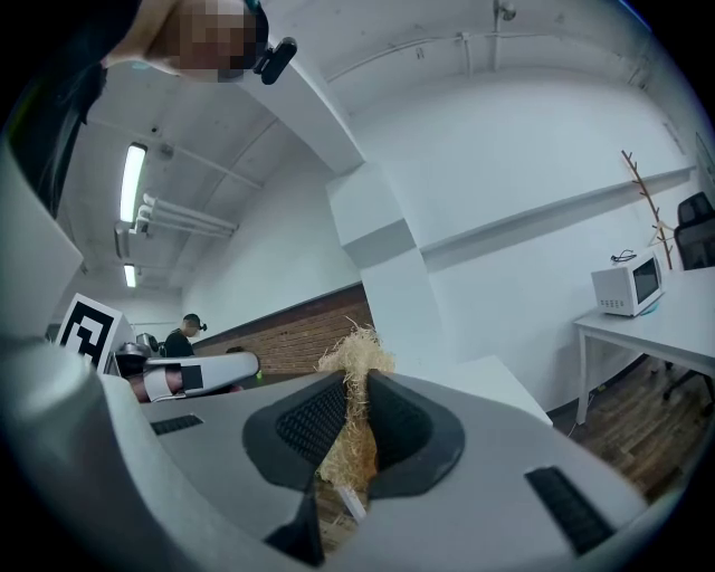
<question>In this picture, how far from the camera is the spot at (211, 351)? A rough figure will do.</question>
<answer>I'd estimate 2.6 metres.</answer>
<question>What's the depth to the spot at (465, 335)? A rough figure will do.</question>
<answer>Its depth is about 1.0 metres.</answer>
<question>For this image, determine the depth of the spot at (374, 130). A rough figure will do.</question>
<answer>The spot at (374, 130) sits about 1.2 metres away.</answer>
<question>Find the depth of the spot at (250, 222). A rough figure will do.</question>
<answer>About 1.8 metres.</answer>
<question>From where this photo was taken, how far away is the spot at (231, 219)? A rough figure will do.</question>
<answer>I'd estimate 2.1 metres.</answer>
